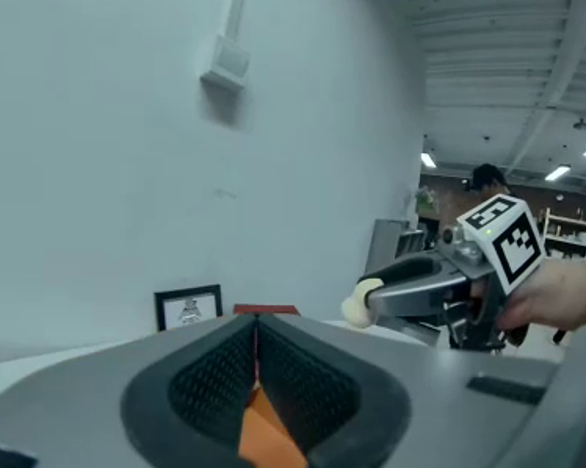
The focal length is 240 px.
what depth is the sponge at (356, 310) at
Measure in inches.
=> About 10.1 inches
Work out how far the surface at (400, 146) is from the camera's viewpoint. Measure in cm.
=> About 137.8 centimetres
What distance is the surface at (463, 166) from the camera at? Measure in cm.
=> About 443.6 centimetres
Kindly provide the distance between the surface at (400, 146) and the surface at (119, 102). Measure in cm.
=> About 148.6 centimetres
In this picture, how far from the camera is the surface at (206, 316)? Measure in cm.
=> About 49.7 centimetres
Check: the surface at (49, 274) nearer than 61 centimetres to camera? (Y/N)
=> Y
